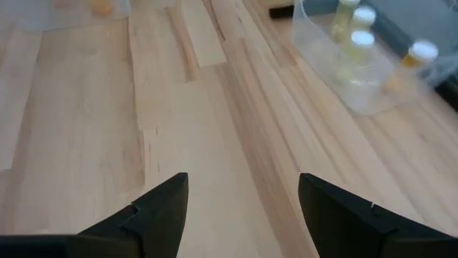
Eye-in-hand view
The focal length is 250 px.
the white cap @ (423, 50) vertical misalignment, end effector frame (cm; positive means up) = 5
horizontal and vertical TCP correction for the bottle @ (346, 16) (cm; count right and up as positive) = 16, 10
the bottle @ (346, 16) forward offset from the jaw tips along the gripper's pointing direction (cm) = 29
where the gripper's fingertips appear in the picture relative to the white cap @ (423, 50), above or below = below
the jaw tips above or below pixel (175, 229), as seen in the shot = above
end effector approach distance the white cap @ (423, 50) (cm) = 20
